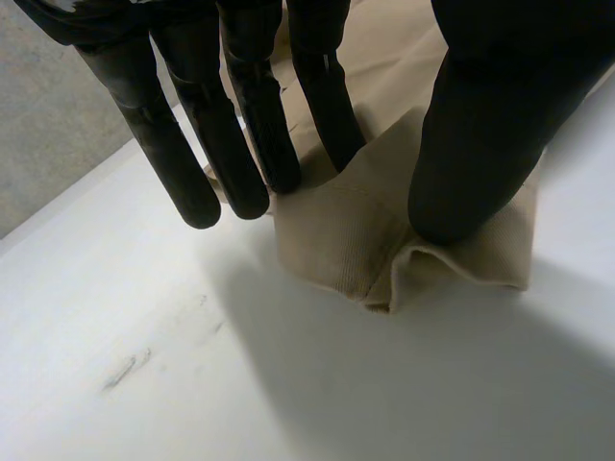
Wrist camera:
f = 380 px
Prompt: distance camera the surface at <558, 370>
Response: ~9.2cm

Prompt: Can you tell me whether the surface at <186, 322> or the surface at <555, 197> is closer to the camera?
Response: The surface at <555, 197>

Prompt: Let me know how far beyond the surface at <120, 266> the surface at <15, 64> sits along the viewing direction.
Response: ~28.8cm

Prompt: Estimate the distance from the camera to the surface at <269, 448>.
Response: ~11.3cm

Prompt: I want to know how far the surface at <595, 378> is from the camera.
Response: ~8.7cm

Prompt: need distance the surface at <186, 322> to the surface at <558, 370>
Response: ~14.4cm

Prompt: Could you work out the distance between the surface at <269, 448> and the surface at <555, 197>?
Response: ~12.5cm

